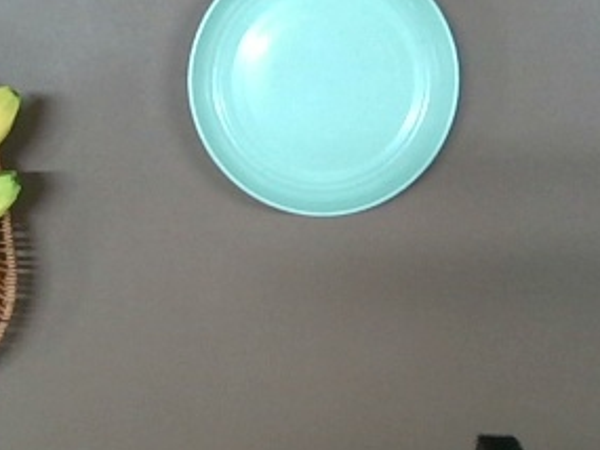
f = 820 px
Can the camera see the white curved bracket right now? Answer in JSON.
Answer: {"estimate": false}
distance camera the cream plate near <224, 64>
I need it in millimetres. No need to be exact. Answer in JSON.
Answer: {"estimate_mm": null}
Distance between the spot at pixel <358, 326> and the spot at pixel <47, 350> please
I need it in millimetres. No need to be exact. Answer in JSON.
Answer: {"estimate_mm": 249}
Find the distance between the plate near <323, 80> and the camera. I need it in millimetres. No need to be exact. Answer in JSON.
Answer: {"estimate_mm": 614}
